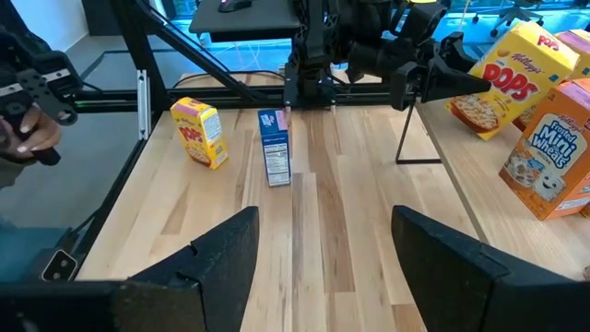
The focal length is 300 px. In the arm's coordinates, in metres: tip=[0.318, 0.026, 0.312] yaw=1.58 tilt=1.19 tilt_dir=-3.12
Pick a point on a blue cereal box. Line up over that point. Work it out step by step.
Blue cereal box: pixel (271, 116)
Going straight down, the gripper lands: below the picture
Error right in the picture ≈ -0.065 m
Error up in the picture ≈ 0.355 m
Picture right, in the arm's axes = (cos(yaw), sin(yaw)) = (cos(1.58), sin(1.58)) = (-0.009, 1.000)
Picture up, in the arm's axes = (-sin(yaw), cos(yaw)) = (-1.000, -0.009)
Move = error right × picture right + error up × picture up = -0.065 × (-0.009, 1.000) + 0.355 × (-1.000, -0.009) = (-0.354, -0.068) m
Target = tip + move = (0.318, 0.026) + (-0.354, -0.068) = (-0.036, -0.042) m
Length of the move = √((-0.354)² + (-0.068)²) = 0.360 m
Lined up before the move (within 0.02 m)? 0.360 ≥ 0.02, so no
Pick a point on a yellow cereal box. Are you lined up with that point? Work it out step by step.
Yellow cereal box: pixel (195, 115)
Going straight down, the gripper lands: below the picture
Error right in the picture ≈ -0.193 m
Error up in the picture ≈ 0.359 m
Picture right, in the arm's axes = (cos(yaw), sin(yaw)) = (cos(1.58), sin(1.58)) = (-0.009, 1.000)
Picture up, in the arm's axes = (-sin(yaw), cos(yaw)) = (-1.000, -0.009)
Move = error right × picture right + error up × picture up = -0.193 × (-0.009, 1.000) + 0.359 × (-1.000, -0.009) = (-0.357, -0.196) m
Target = tip + move = (0.318, 0.026) + (-0.357, -0.196) = (-0.039, -0.170) m
Length of the move = √((-0.357)² + (-0.196)²) = 0.407 m
Lined up (within 0.02 m)? 0.407 ≥ 0.02, so no
